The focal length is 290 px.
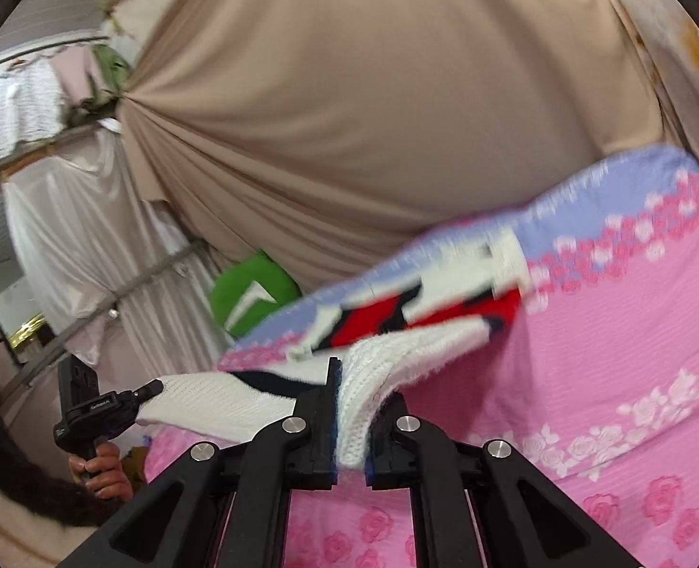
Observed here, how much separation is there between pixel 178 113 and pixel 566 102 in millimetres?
995

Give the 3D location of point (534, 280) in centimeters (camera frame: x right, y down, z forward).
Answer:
(25.4, -0.6, 34.7)

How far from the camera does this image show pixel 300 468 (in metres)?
0.068

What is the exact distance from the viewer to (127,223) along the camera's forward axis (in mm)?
837

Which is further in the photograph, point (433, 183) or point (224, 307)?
point (224, 307)

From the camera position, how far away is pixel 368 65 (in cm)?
47.4

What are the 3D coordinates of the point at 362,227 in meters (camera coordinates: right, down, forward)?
(0.035, -0.152, 0.785)

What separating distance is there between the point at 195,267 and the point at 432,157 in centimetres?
93.7

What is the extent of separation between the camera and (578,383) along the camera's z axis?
19.7 centimetres

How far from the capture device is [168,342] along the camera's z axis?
0.867 m

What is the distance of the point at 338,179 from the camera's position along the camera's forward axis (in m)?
0.681

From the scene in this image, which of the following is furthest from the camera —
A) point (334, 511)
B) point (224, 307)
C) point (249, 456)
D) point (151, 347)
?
point (224, 307)

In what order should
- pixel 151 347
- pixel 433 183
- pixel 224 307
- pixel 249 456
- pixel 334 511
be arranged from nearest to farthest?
pixel 249 456 < pixel 334 511 < pixel 433 183 < pixel 151 347 < pixel 224 307

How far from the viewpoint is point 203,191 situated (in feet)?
2.918

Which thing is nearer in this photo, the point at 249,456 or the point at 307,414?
the point at 249,456

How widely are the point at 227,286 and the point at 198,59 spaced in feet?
2.568

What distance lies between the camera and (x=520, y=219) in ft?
1.573

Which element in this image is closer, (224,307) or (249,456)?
(249,456)

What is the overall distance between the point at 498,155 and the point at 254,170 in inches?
24.13

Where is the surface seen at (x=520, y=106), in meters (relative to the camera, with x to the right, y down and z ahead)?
(0.326, -0.342, 0.415)

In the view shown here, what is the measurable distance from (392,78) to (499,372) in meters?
0.547

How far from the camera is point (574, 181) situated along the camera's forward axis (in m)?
0.407

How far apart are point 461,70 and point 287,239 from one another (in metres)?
0.686
